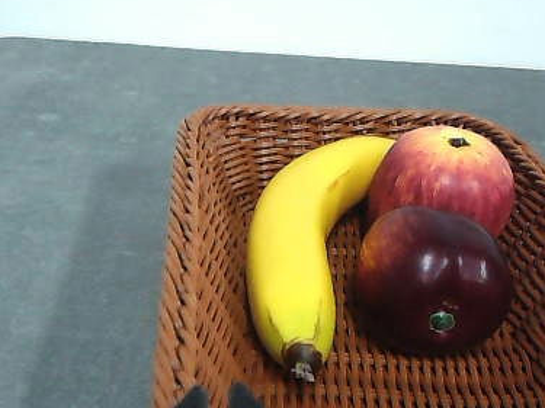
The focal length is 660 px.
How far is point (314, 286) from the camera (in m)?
0.270
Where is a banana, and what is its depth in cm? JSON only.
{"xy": [298, 247], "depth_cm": 29.0}
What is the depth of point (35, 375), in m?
0.283
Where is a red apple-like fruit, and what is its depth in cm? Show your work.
Location: (443, 177)
Edge pixels: (379, 170), (513, 185)
Span in pixels = √((513 − 379)² + (185 − 170)²) = 135 px
Actual span ≈ 6.3 cm
Depth = focal length × actual span / span in pixels = 660 × 6.3 / 135 = 30.8 cm
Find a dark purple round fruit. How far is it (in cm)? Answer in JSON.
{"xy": [433, 278], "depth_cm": 26.6}
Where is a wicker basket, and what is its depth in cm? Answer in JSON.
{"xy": [223, 318], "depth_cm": 27.0}
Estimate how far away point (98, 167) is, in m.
0.449
